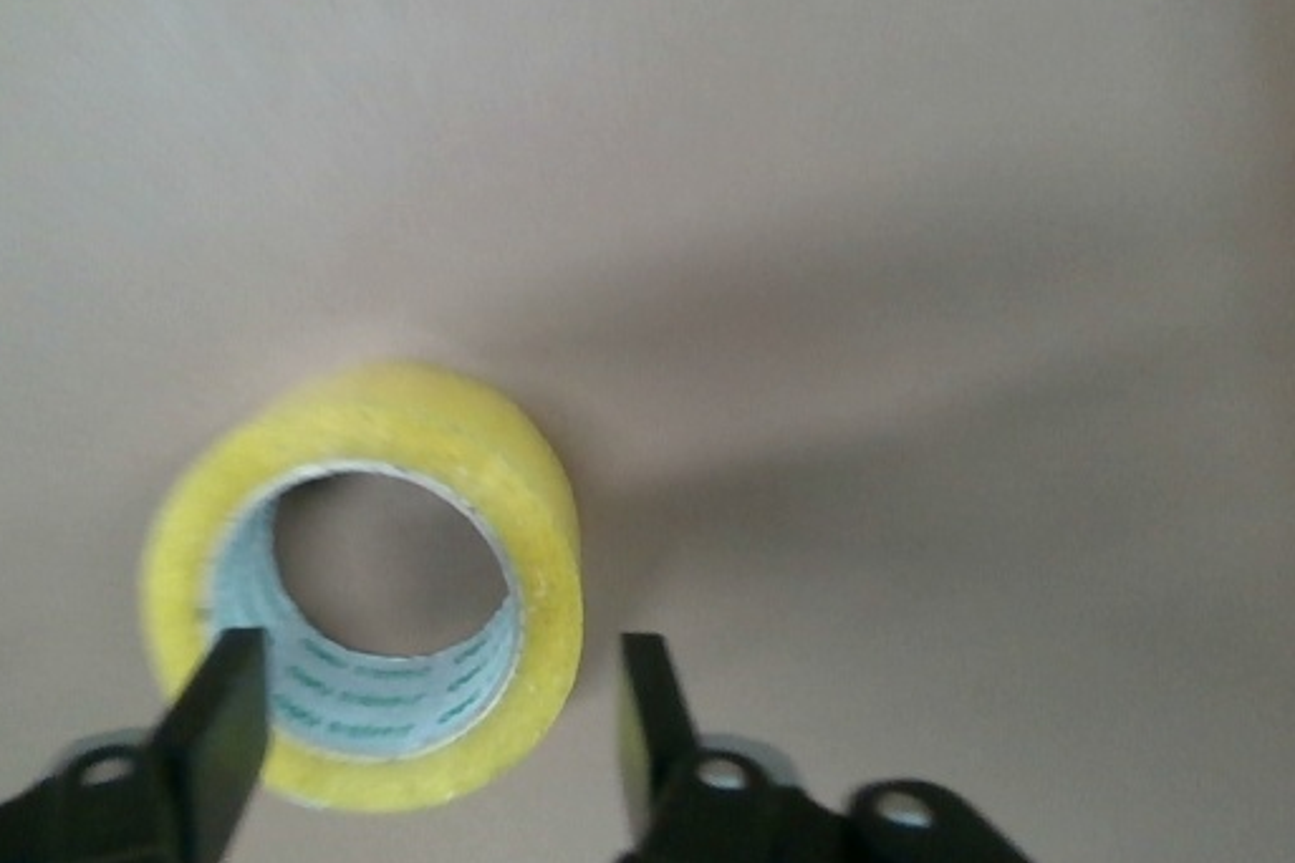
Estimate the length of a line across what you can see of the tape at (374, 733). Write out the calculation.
Physical size ≈ 10.9 cm
Opposite edges: (142, 604), (577, 574)
Size in pixels = sqrt((577 - 142)^2 + (604 - 574)^2) = 436 px
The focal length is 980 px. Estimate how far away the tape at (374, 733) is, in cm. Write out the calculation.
Distance = focal length * physical size / size in pixels = 980 * 10.9 / 436 = 24.5 cm
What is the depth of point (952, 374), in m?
0.276
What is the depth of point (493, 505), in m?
0.222
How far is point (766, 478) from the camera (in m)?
0.284
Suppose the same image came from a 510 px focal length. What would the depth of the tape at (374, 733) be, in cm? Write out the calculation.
Distance = focal length * physical size / size in pixels = 510 * 10.9 / 436 = 12.8 cm
